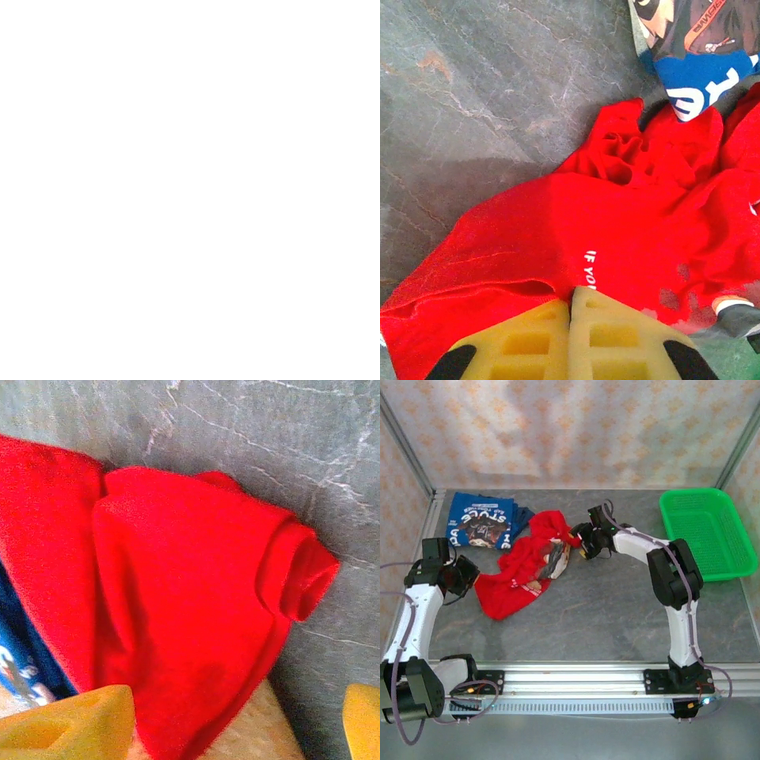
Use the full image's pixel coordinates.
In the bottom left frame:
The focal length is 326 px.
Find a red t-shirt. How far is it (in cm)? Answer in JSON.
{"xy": [184, 588], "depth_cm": 11.9}
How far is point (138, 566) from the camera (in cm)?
12.9
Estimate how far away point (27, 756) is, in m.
0.06
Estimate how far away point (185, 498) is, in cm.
10.3
